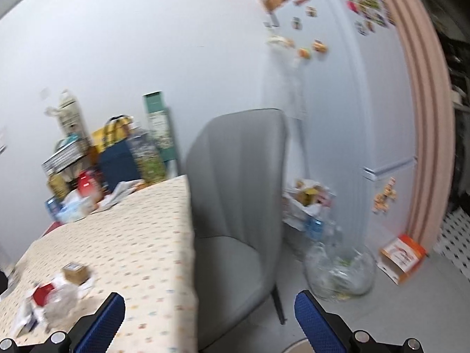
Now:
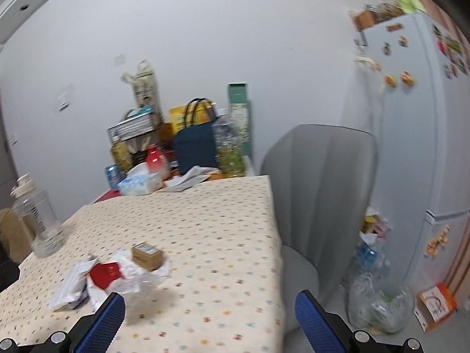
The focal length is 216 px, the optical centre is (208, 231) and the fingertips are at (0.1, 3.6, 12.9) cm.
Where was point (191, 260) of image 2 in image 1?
[111, 268]
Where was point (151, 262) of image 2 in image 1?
[79, 277]
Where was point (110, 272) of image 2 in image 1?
[48, 293]
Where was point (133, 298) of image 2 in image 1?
[67, 310]
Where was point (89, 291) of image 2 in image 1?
[35, 312]
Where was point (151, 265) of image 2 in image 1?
[80, 280]
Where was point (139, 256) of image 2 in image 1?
[70, 274]
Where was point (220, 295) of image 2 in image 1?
[130, 293]
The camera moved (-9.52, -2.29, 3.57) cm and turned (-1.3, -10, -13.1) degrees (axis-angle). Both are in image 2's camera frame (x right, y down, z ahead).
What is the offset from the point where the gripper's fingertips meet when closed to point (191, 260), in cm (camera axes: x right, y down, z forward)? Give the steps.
In image 1: (111, 268)
Lens distortion: too large to triangulate
Estimated depth ≈ 35.5 cm
Right of the camera ≈ -2.9 cm
Down from the camera ≈ 4.9 cm
Offset = (right, down, depth) - fingertips = (-2.9, 4.9, 35.5) - (0.1, 3.6, 12.9) = (-3.0, 1.3, 22.6) cm
Between the fingers? no
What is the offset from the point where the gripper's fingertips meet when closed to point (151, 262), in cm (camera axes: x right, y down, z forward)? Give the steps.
In image 1: (79, 277)
Lens distortion: too large to triangulate
Estimated depth ≈ 32.9 cm
Right of the camera ≈ -9.0 cm
Down from the camera ≈ 4.9 cm
Offset = (right, down, depth) - fingertips = (-9.0, 4.9, 32.9) - (0.1, 3.6, 12.9) = (-9.1, 1.3, 20.0) cm
Between the fingers? no
